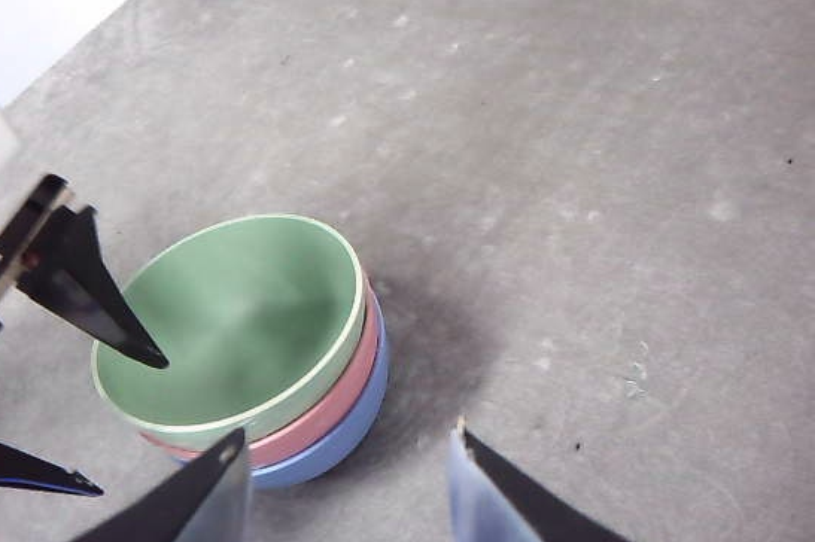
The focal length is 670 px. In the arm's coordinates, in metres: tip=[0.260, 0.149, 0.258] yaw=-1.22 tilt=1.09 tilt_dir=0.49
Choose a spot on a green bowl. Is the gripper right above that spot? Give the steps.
Green bowl: pixel (251, 305)
Going straight down, the gripper lands: below the image
Offset right in the image ≈ -0.113 m
Offset up in the image ≈ 0.213 m
Image right, in the arm's axes = (cos(yaw), sin(yaw)) = (cos(-1.22), sin(-1.22)) = (0.344, -0.939)
Image up, in the arm's axes = (-sin(yaw), cos(yaw)) = (0.939, 0.344)
Move = offset right × image right + offset up × image up = -0.113 × (0.344, -0.939) + 0.213 × (0.939, 0.344) = (0.161, 0.179) m
Target = tip + move = (0.260, 0.149) + (0.161, 0.179) = (0.421, 0.328) m
Distance to move = √(0.161² + 0.179²) = 0.241 m
Lined up (within 0.02 m)? 0.241 ≥ 0.02, so no
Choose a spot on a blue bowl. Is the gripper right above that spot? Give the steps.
Blue bowl: pixel (340, 442)
Going straight down, the gripper lands: below the image
Offset right in the image ≈ -0.051 m
Offset up in the image ≈ 0.105 m
Image right, in the arm's axes = (cos(yaw), sin(yaw)) = (cos(-1.22), sin(-1.22)) = (0.344, -0.939)
Image up, in the arm's axes = (-sin(yaw), cos(yaw)) = (0.939, 0.344)
Move = offset right × image right + offset up × image up = -0.051 × (0.344, -0.939) + 0.105 × (0.939, 0.344) = (0.081, 0.084) m
Target = tip + move = (0.260, 0.149) + (0.081, 0.084) = (0.341, 0.233) m
Distance to move = √(0.081² + 0.084²) = 0.117 m
Lined up (within 0.02 m)? 0.117 ≥ 0.02, so no
